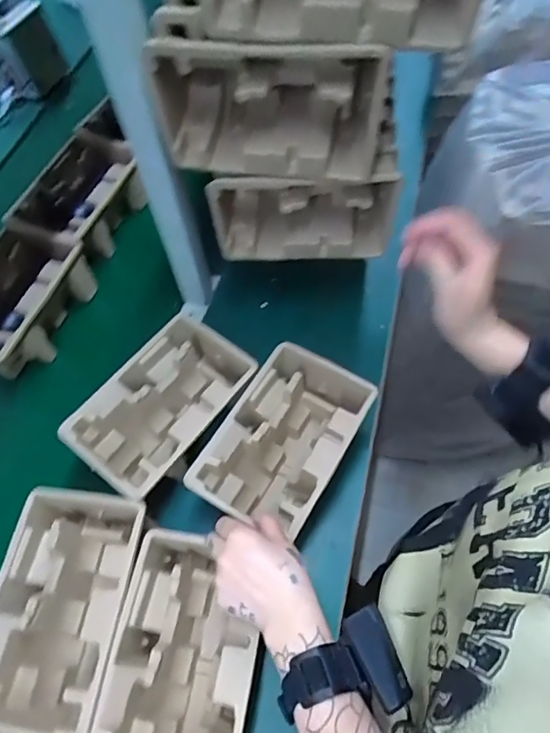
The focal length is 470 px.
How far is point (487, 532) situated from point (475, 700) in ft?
0.355

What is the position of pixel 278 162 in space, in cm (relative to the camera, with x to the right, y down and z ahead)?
(0.3, -21.6, 49.5)

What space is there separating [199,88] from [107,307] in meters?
0.452

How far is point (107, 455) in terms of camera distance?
62.5 cm

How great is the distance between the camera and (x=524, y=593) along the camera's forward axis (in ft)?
0.775

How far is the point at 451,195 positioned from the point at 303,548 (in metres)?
0.546

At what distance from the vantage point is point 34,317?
26.49 inches

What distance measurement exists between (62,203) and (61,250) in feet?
0.331

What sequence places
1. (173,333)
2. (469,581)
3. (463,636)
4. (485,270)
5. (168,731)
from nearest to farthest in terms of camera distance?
(463,636) < (469,581) < (485,270) < (168,731) < (173,333)

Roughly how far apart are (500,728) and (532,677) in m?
0.025

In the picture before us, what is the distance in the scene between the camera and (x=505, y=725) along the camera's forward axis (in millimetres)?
191

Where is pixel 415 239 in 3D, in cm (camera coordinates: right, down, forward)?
(12.5, -11.2, 41.6)

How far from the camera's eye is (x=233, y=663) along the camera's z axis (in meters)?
0.461

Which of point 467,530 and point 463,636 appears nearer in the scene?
point 463,636

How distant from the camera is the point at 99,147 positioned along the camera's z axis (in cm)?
82.7

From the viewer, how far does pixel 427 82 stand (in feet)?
2.921

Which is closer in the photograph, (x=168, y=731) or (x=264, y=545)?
(x=264, y=545)

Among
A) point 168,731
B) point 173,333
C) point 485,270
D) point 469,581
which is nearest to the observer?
point 469,581

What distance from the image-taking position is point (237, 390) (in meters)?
0.600

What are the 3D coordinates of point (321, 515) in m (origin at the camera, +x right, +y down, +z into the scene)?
(0.062, 0.197, 0.621)

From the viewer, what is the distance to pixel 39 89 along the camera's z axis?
1.032 metres

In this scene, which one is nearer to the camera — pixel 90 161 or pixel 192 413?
pixel 192 413

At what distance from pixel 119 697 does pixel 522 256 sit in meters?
0.697
